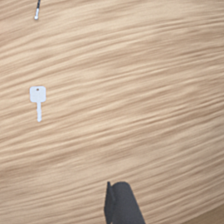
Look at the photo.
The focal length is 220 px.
Q1. Work out how far the key at pixel column 38, row 98 is from the camera's viewpoint. Report lengths in metres. Round it. Tell me briefly.
A1. The depth is 0.29 m.

Q2. How far into the scene is the bolt at pixel column 37, row 9, counting from the camera, in metres? Round it. Tell me briefly.
A2. It's roughly 0.26 m from the lens.

Q3. How much distance separates the camera from the point at column 46, row 2, in metres? Round it. Tell me briefly.
A3. 0.27 m from the camera.

